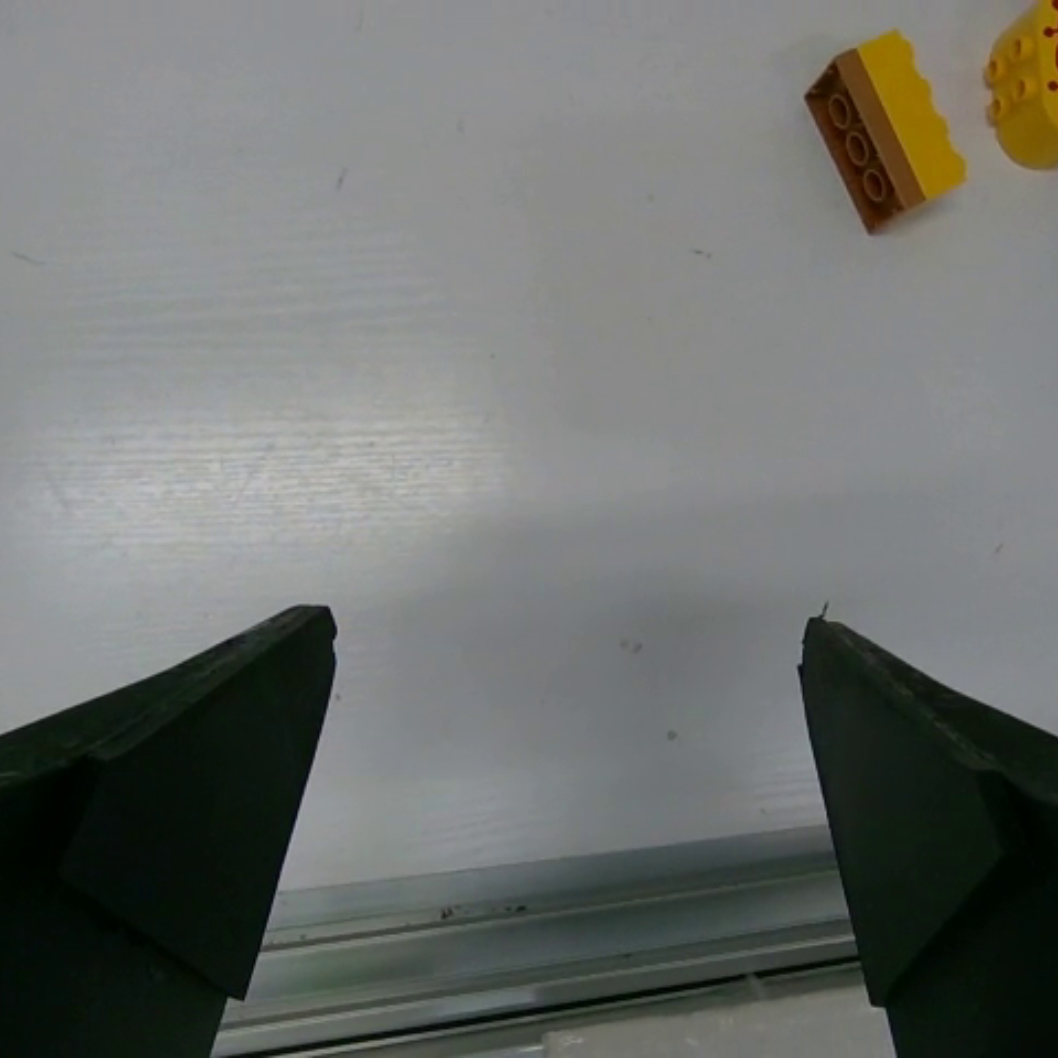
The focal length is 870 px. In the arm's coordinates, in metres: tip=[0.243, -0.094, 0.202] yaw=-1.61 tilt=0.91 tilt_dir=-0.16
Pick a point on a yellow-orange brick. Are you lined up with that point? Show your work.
Yellow-orange brick: at (887, 131)
Where the gripper would land if lowered vertically: (504, 588)
Error right in the image ≈ 0.140 m
Error up in the image ≈ 0.176 m
Image right, in the arm's axes = (cos(yaw), sin(yaw)) = (cos(-1.61), sin(-1.61)) = (-0.039, -0.999)
Image up, in the arm's axes = (-sin(yaw), cos(yaw)) = (0.999, -0.039)
Move = error right × image right + error up × image up = 0.140 × (-0.039, -0.999) + 0.176 × (0.999, -0.039) = (0.170, -0.147) m
Target = tip + move = (0.243, -0.094) + (0.170, -0.147) = (0.413, -0.241) m
Length of the move = √(0.170² + (-0.147)²) = 0.225 m
Lined up (within 0.02 m)? 0.225 ≥ 0.02, so no
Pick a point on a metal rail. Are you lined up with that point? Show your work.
Metal rail: at (554, 937)
Where the gripper would land if lowered vertically: (504, 588)
Error right in the image ≈ 0.023 m
Error up in the image ≈ -0.144 m
Image right, in the arm's axes = (cos(yaw), sin(yaw)) = (cos(-1.61), sin(-1.61)) = (-0.039, -0.999)
Image up, in the arm's axes = (-sin(yaw), cos(yaw)) = (0.999, -0.039)
Move = error right × image right + error up × image up = 0.023 × (-0.039, -0.999) + (-0.144) × (0.999, -0.039) = (-0.145, -0.017) m
Target = tip + move = (0.243, -0.094) + (-0.145, -0.017) = (0.098, -0.111) m
Length of the move = √((-0.145)² + (-0.017)²) = 0.146 m
Lined up (within 0.02 m)? 0.146 ≥ 0.02, so no
